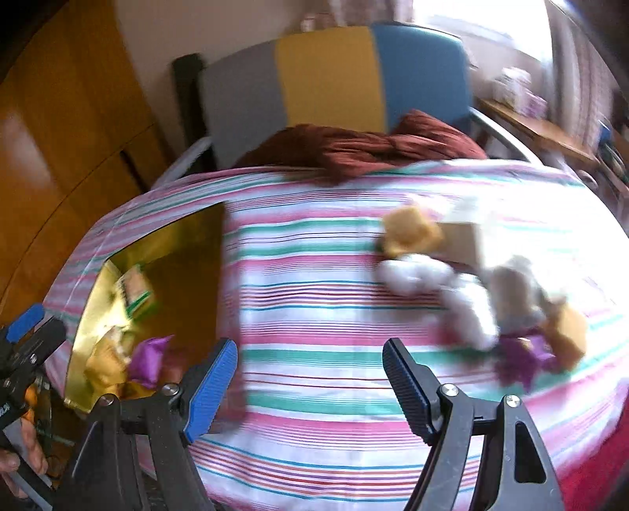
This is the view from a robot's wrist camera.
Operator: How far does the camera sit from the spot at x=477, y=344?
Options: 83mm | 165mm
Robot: 165mm
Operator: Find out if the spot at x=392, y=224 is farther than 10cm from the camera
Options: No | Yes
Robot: Yes
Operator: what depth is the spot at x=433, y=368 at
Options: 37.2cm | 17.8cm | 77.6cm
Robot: 17.8cm
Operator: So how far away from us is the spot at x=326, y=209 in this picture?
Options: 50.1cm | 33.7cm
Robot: 33.7cm
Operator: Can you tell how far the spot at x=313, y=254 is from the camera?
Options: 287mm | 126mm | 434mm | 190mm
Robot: 287mm
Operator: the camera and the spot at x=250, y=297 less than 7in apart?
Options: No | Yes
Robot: No
